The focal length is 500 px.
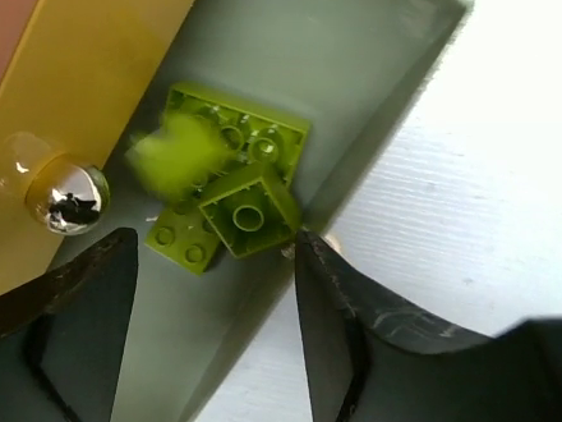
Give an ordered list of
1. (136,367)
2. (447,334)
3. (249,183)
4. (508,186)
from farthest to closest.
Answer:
(508,186)
(136,367)
(249,183)
(447,334)

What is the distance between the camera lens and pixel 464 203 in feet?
0.874

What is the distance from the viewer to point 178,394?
231 millimetres

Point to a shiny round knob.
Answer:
[69, 198]

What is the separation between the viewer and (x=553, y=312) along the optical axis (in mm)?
277

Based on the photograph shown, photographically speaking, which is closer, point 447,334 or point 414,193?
point 447,334

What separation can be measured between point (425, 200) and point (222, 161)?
0.116 metres

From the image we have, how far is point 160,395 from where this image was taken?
228 mm

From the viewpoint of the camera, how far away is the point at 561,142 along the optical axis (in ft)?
0.833

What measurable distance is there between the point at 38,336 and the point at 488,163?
0.236 m

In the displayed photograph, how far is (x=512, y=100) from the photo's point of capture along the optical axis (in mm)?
251

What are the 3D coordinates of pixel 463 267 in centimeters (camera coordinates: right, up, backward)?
(9.5, -3.0, -27.5)

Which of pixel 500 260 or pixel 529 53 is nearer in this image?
pixel 529 53

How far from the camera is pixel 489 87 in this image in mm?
250

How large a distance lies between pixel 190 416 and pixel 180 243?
0.075m

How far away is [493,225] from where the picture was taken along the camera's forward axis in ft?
0.879

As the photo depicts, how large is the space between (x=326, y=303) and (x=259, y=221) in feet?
0.378

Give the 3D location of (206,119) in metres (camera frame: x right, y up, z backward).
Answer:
(-0.031, 0.038, -0.206)
